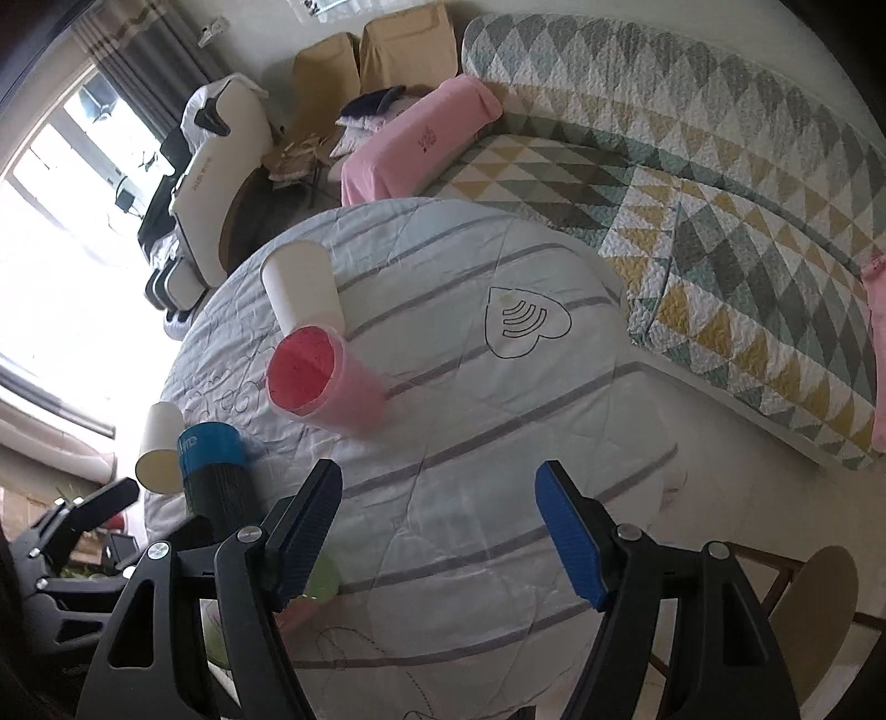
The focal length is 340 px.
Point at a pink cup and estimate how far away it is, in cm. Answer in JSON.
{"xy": [315, 378], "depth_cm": 24.9}
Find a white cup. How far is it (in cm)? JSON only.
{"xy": [297, 271], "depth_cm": 26.3}
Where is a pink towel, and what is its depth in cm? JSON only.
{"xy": [416, 146], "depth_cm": 75.6}
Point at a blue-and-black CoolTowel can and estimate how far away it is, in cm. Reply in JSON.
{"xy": [220, 490], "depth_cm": 21.0}
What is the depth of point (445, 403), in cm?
23.5
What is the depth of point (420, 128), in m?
0.74
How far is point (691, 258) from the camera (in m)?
0.55
